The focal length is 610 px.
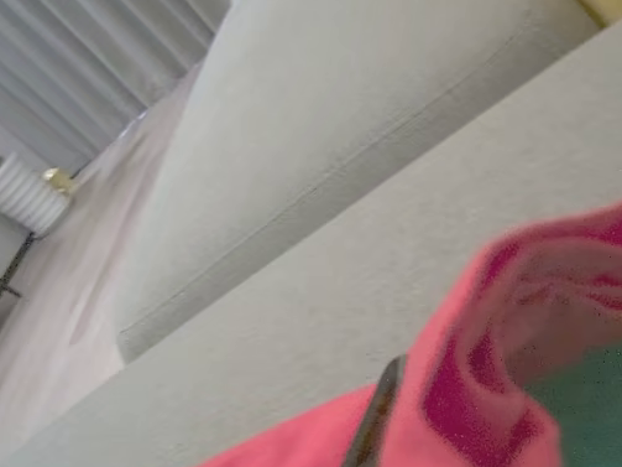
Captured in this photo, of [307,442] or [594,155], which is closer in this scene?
[307,442]

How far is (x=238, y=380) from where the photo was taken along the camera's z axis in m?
0.304

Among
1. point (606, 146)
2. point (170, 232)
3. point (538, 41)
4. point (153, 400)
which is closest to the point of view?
point (606, 146)

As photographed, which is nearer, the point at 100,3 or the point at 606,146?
the point at 606,146

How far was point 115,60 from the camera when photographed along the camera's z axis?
12.796 feet

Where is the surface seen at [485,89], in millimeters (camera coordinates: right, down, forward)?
(135, -112, 478)

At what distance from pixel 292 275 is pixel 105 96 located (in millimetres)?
3931

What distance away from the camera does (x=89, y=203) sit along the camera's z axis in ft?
10.792

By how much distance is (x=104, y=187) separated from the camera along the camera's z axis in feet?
10.760

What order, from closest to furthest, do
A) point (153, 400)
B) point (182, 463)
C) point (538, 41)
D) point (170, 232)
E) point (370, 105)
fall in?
point (182, 463)
point (153, 400)
point (538, 41)
point (370, 105)
point (170, 232)

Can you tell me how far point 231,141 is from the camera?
67.0 centimetres

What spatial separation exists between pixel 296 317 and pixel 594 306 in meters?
0.188

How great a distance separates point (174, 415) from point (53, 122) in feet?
13.522

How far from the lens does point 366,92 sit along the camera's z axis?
1.770 feet

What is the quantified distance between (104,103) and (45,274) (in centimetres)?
147.1

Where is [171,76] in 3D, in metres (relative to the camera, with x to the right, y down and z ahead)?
(-0.788, -0.897, 3.933)

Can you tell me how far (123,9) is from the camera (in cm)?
375.0

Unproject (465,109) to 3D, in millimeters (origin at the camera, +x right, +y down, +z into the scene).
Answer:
(121, -97, 483)

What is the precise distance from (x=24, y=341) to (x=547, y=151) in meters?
2.453

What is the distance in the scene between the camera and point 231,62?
912 millimetres

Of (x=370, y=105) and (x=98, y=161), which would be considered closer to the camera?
(x=370, y=105)

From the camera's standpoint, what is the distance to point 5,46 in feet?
12.777

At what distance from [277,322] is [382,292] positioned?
0.253 feet
